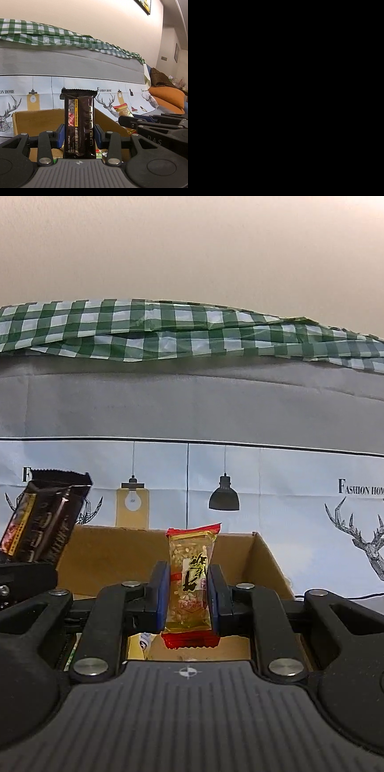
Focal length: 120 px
Of the open cardboard box near 33,119 and the orange cushion near 168,97, the one in front from the camera's view is the open cardboard box.
Of point 156,127 and point 145,16, the camera is closer to point 156,127.
When point 134,15 and point 5,134 are compared by camera distance, the farther is point 134,15.
As for point 41,54 and point 76,145, the farther away is point 41,54.
